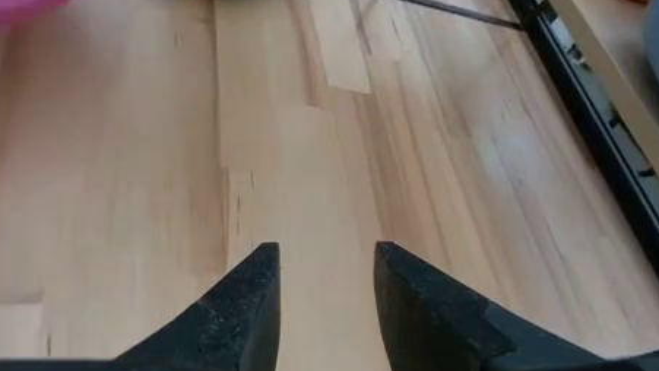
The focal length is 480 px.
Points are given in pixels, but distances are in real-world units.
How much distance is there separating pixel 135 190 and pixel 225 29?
0.170 m

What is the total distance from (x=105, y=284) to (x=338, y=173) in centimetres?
17.4

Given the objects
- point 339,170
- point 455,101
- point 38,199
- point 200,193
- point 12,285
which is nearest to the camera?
point 12,285

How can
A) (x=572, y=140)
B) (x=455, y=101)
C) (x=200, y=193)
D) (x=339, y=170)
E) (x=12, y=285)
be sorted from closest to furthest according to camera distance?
(x=12, y=285) → (x=200, y=193) → (x=339, y=170) → (x=455, y=101) → (x=572, y=140)

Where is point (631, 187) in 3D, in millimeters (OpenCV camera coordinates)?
(287, 2, 474)

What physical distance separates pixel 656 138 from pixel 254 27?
11.43 inches

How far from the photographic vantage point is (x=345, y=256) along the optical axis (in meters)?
0.311

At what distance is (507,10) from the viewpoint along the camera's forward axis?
613mm

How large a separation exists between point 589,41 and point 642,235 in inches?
10.00

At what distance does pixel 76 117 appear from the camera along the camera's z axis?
0.279 meters

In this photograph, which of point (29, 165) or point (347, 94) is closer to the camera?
point (29, 165)

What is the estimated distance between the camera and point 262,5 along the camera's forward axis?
413 mm

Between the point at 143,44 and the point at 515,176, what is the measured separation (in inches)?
12.96

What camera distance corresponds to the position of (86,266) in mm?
238

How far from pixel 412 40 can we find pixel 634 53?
8.93 inches

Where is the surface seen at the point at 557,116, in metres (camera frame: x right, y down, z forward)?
(0.242, -0.074, 0.523)

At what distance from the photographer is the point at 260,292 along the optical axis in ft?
0.260

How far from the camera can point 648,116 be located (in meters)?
0.253

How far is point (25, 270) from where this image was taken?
0.735 feet

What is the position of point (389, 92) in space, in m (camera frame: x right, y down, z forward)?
(0.052, -0.082, 0.422)

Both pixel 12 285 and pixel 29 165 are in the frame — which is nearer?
pixel 12 285

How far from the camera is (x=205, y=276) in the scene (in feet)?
0.863
